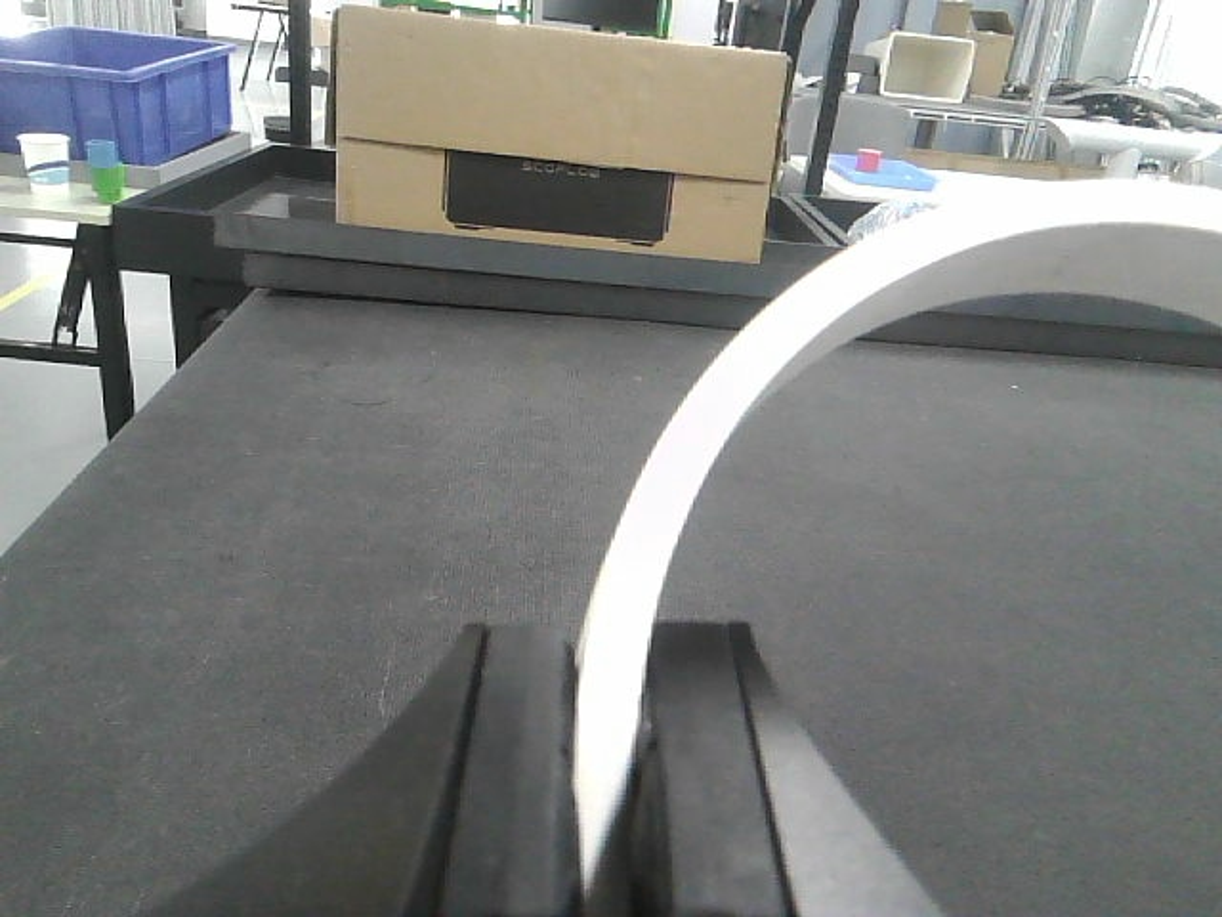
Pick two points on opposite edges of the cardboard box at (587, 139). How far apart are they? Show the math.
True size ≈ 45.0 cm
Opposite edges: (336, 113), (774, 160)
Size in the image = √((774 - 336)² + (160 - 113)²) = 441 px
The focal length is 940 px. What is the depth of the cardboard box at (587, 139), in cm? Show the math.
Depth = focal length · true size / size in the image = 940 · 45.0 / 441 = 95.9 cm
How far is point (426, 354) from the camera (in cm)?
88.7
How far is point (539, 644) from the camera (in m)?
0.099
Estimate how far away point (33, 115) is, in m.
1.438
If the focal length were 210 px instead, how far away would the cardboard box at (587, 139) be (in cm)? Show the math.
Depth = focal length · true size / size in the image = 210 · 45.0 / 441 = 21.4 cm
